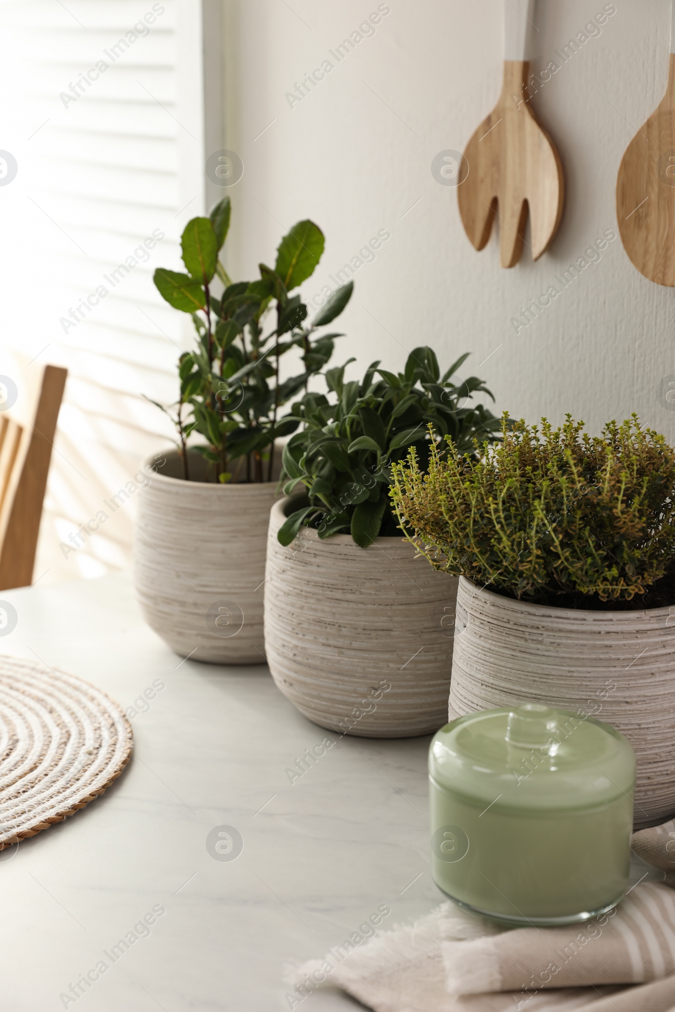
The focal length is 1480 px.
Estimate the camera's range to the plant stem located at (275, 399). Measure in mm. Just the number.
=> 1129
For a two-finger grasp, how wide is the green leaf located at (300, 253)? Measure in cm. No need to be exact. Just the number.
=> 3
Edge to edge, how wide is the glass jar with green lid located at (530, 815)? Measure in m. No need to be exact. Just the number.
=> 0.12
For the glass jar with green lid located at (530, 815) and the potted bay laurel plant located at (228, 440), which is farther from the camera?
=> potted bay laurel plant
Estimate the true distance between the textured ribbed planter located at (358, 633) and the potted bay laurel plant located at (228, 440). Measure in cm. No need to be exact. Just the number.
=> 23
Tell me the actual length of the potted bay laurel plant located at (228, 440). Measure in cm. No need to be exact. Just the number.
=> 35
